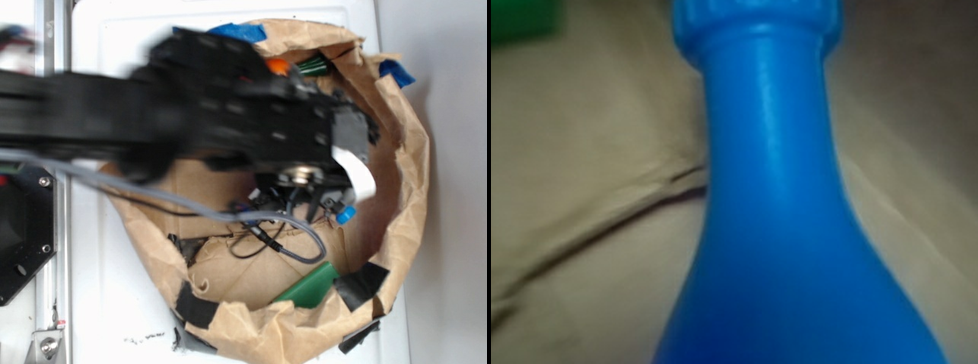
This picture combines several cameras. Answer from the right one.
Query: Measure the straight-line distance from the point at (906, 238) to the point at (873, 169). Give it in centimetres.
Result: 1.5 centimetres
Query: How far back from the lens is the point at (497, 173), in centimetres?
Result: 9.5 centimetres
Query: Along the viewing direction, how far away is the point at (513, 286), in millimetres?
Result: 93 millimetres
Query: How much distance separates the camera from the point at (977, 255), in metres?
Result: 0.095 metres
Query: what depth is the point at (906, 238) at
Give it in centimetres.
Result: 9.6 centimetres
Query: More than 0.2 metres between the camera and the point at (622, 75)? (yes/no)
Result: no
